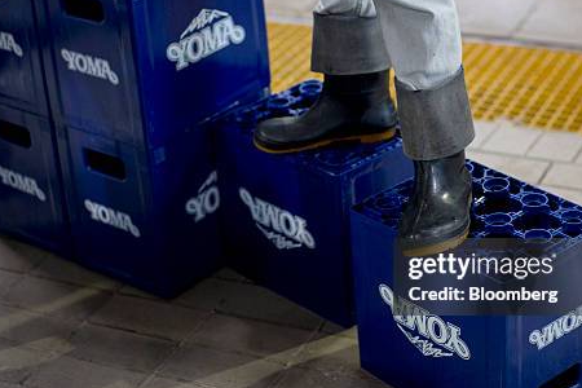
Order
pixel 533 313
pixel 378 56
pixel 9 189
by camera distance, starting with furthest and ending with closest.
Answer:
pixel 9 189
pixel 378 56
pixel 533 313

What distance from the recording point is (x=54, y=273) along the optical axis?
419cm

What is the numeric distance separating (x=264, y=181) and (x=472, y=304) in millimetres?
918

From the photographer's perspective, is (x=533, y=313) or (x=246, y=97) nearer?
(x=533, y=313)

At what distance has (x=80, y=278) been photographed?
13.7 feet

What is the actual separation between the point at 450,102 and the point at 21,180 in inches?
65.3

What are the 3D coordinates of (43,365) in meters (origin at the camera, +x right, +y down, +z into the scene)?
(-0.69, 0.47, 3.73)

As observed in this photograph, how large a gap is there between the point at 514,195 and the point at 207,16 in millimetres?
1084

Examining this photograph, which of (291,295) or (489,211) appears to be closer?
(489,211)

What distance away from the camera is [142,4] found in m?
3.66

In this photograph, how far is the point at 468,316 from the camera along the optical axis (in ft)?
10.4

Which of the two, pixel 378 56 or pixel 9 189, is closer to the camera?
pixel 378 56

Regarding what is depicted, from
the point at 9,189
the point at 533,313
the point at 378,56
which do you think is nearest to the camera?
the point at 533,313

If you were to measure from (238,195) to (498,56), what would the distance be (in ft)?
5.82

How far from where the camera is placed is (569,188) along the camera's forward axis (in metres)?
4.39

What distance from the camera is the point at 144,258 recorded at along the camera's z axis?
13.1 feet

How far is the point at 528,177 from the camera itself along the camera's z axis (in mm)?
4479

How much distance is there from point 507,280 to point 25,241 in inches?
73.7

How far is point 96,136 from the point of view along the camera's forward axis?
3.94m

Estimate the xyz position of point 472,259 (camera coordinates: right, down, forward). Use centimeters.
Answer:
(43, 15, 317)

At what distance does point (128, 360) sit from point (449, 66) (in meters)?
1.26

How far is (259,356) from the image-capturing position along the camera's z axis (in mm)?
3704

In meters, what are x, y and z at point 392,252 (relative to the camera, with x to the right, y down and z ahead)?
(0.25, 0.14, 3.29)
